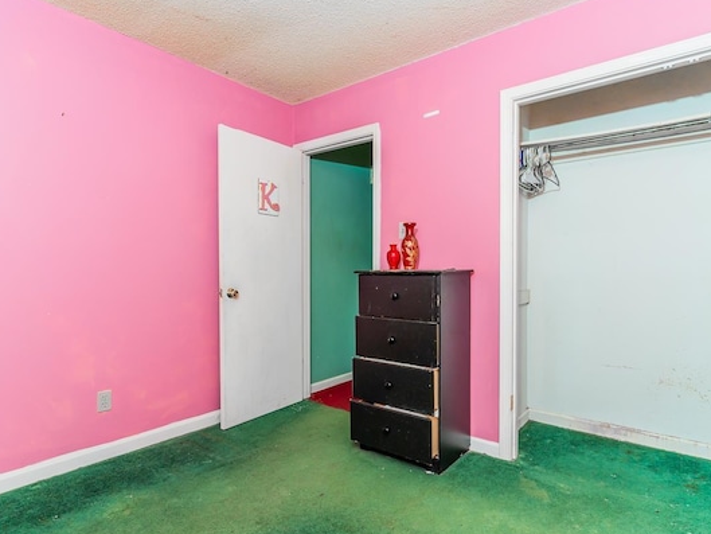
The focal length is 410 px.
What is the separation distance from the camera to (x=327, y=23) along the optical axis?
223 centimetres

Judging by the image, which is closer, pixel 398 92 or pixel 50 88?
pixel 50 88

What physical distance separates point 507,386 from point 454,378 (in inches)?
11.8

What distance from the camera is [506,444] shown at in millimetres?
2234

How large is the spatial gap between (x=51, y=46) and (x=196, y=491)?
231 cm

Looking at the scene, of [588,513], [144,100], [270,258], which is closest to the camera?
[588,513]

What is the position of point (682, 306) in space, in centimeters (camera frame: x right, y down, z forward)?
(189, 22, 229)

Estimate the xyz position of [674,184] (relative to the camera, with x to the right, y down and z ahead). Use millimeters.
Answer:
(1841, -474, 2287)

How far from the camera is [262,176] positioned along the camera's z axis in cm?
293

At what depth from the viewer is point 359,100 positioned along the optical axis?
9.55ft

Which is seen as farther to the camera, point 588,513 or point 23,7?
point 23,7

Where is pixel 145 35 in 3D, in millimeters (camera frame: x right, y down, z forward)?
(-1186, -1314, 2401)

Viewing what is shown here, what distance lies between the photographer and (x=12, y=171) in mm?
2042

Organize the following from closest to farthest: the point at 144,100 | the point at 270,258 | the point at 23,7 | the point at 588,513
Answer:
the point at 588,513 < the point at 23,7 < the point at 144,100 < the point at 270,258

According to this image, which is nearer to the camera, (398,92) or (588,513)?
(588,513)

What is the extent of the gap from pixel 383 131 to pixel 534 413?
2.20 m

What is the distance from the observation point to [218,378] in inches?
113

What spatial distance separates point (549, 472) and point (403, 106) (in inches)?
89.9

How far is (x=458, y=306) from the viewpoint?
2270 millimetres

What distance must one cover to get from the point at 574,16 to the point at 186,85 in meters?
2.28

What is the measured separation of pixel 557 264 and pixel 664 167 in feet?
2.68

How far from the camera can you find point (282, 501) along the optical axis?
73.8 inches

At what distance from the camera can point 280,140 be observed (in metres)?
3.29
